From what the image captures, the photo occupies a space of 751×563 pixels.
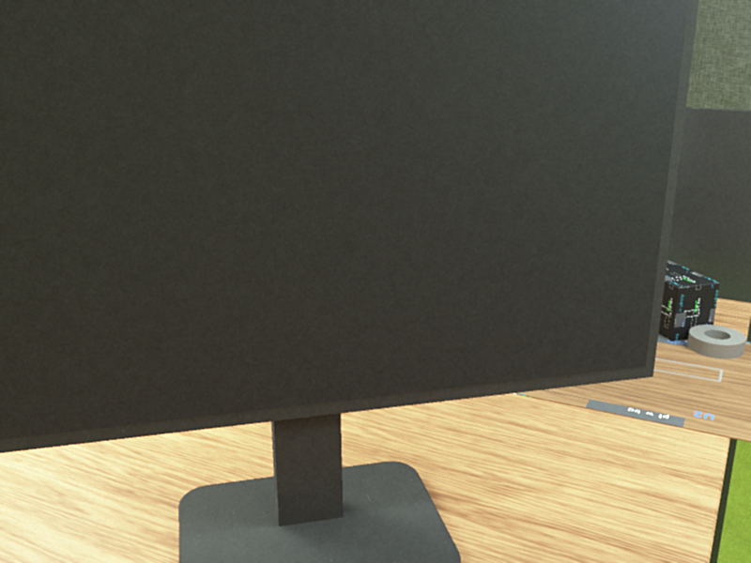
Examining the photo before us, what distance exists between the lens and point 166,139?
538mm

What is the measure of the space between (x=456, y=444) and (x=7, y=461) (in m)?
0.449

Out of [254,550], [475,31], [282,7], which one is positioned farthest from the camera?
[254,550]

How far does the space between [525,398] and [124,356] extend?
19.28 inches

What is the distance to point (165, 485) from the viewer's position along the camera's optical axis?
0.743 meters

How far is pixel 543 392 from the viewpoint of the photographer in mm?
917

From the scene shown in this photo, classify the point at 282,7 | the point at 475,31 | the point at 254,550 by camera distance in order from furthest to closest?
1. the point at 254,550
2. the point at 475,31
3. the point at 282,7

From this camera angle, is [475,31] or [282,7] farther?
[475,31]

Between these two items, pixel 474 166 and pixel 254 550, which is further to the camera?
pixel 254 550

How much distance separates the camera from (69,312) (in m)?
0.560

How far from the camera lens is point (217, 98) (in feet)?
1.761

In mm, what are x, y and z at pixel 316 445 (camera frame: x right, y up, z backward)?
(-48, -135, -651)

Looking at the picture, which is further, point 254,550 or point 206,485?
point 206,485

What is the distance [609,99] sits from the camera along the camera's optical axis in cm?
60.4

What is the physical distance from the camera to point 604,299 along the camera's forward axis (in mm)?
659

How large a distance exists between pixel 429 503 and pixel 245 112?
37.4cm

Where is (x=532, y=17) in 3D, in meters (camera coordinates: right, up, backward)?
(0.113, 0.190, -0.569)

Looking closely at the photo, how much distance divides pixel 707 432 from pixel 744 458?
6.354 ft

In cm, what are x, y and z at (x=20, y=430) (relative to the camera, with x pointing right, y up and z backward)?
(-25.9, -10.9, -57.8)

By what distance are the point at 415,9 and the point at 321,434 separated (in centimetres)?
33.7

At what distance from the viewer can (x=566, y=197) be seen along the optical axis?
62.1 cm

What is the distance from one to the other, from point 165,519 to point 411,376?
0.840ft

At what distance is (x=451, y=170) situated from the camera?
0.592m
